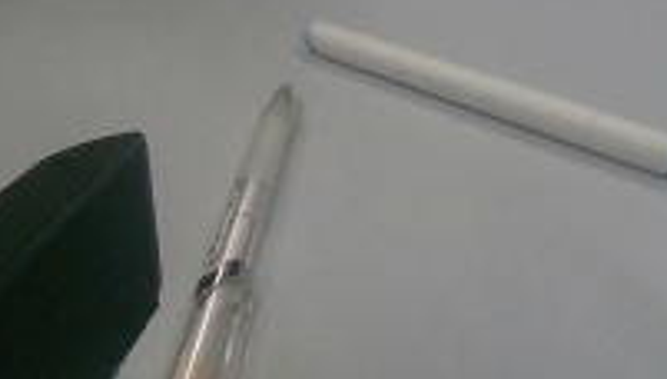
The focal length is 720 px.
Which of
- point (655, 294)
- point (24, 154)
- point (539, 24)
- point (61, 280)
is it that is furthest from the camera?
point (539, 24)

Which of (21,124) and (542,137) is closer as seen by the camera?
(542,137)

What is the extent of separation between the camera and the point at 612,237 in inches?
7.76

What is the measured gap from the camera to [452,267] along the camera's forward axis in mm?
196

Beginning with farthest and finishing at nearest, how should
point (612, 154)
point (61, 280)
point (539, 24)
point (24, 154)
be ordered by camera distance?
point (539, 24)
point (24, 154)
point (612, 154)
point (61, 280)

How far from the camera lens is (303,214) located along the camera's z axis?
0.712 feet

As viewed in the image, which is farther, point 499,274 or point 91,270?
point 499,274

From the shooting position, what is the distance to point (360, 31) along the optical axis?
0.29 metres

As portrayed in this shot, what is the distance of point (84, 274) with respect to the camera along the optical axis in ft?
0.24

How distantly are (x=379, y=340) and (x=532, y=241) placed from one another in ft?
0.17

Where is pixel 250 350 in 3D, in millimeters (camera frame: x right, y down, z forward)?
(-20, 39, 184)

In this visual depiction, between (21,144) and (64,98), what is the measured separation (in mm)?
28

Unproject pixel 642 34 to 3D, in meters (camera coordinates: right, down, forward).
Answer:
(0.122, -0.061, 0.271)

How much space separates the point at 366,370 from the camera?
17.6 cm

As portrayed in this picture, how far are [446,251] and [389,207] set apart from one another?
0.02 m

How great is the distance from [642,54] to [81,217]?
9.50 inches

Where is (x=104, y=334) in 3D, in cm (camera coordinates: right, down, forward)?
(-2.3, 1.5, 7.8)

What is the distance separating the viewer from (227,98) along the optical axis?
0.870 feet

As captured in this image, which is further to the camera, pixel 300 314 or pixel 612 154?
pixel 612 154

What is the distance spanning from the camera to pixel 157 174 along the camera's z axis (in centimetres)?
23.7

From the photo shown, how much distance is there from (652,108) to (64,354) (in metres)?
0.22

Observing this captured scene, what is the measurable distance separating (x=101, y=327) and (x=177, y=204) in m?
0.15

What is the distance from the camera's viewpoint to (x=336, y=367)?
0.584ft
